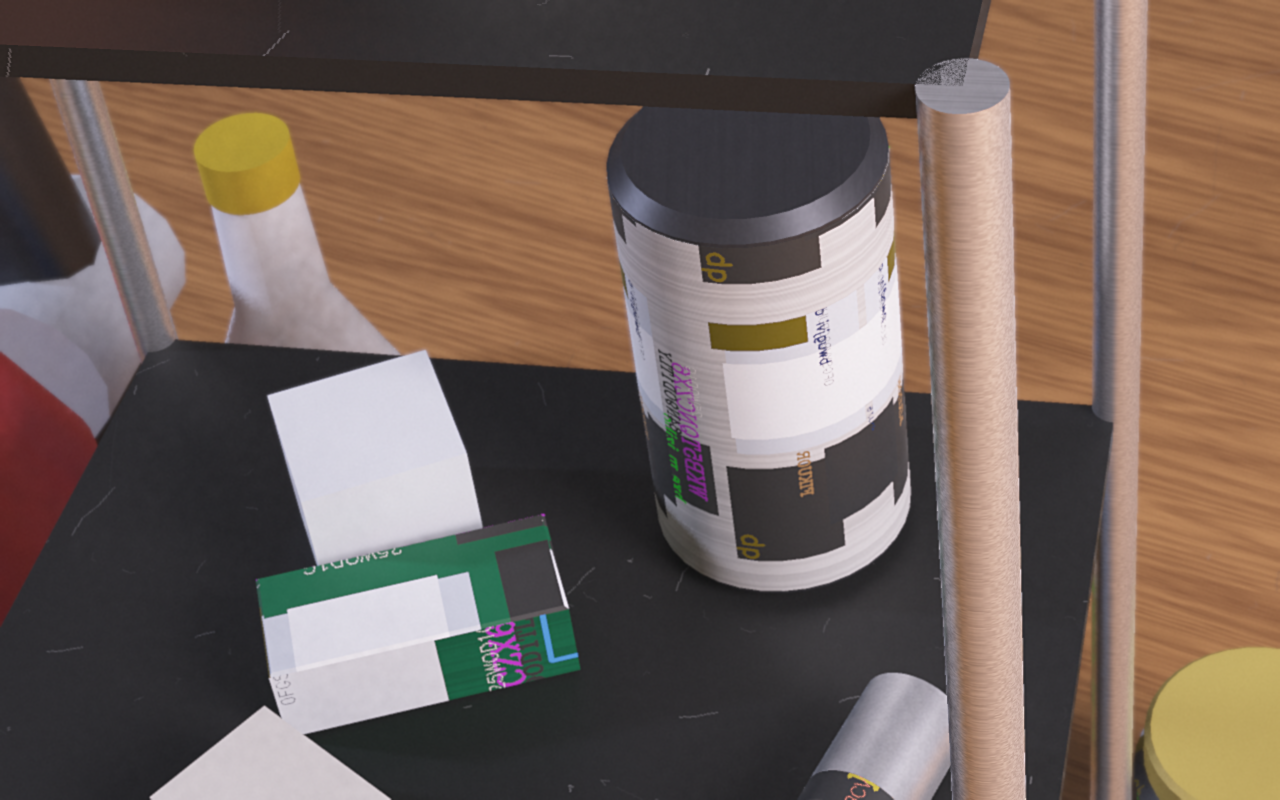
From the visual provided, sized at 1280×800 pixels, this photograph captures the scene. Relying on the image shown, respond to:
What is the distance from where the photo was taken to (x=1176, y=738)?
84.1 cm

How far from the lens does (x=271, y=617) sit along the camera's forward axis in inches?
25.54

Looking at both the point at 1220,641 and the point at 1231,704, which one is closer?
the point at 1231,704

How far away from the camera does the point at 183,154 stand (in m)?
1.326

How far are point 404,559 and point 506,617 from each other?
0.115 feet

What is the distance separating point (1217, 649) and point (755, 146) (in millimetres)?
475

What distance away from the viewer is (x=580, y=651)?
661 millimetres

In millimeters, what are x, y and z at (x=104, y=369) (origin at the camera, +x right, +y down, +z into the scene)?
(-206, -12, 1010)

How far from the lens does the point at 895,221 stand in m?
1.222

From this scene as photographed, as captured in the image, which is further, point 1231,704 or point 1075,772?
point 1075,772

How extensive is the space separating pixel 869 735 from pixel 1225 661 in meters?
0.299

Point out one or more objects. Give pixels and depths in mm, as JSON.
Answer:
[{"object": "can", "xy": [765, 338], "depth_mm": 605}, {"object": "box", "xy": [416, 625], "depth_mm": 641}]

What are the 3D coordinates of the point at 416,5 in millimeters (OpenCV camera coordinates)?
(-32, -57, 381)

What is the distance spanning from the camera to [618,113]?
4.296 ft

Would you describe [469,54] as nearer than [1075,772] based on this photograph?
Yes

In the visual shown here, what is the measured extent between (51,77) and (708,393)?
25.9 centimetres

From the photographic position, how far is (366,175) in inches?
50.99

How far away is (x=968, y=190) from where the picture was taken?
1.167 ft
